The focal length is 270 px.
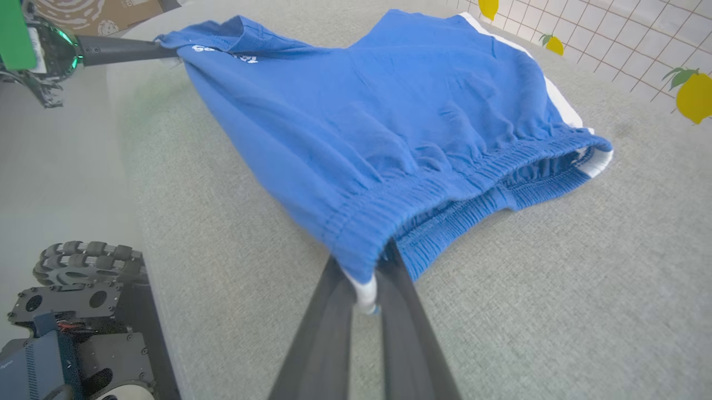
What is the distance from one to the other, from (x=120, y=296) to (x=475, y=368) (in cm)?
44.4

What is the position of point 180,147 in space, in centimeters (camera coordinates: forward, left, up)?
(25.5, 16.4, 4.7)

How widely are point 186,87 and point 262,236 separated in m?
0.224

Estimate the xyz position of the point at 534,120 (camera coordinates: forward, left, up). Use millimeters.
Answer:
(183, -120, 52)

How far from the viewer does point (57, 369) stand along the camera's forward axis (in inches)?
12.06

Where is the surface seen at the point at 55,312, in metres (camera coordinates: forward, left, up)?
(0.340, 0.396, -0.152)

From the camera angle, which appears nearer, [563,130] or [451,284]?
[451,284]

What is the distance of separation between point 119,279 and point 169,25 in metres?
0.379

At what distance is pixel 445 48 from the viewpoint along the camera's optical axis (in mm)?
262

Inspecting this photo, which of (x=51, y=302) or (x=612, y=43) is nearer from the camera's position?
(x=51, y=302)

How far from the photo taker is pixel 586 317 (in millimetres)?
143

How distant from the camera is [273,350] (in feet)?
0.503

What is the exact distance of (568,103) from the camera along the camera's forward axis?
249mm

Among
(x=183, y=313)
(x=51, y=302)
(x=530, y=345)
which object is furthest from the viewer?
(x=51, y=302)

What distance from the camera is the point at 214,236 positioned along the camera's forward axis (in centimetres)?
20.0

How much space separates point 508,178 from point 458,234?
5.3 cm

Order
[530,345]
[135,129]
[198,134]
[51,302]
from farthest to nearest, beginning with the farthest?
[51,302] > [135,129] > [198,134] > [530,345]

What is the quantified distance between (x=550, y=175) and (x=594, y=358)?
0.111 metres

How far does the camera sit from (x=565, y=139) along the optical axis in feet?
0.559

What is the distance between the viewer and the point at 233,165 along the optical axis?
0.229 m

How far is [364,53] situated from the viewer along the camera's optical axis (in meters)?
0.267

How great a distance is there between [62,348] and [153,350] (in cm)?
11.3

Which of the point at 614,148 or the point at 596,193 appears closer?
the point at 596,193
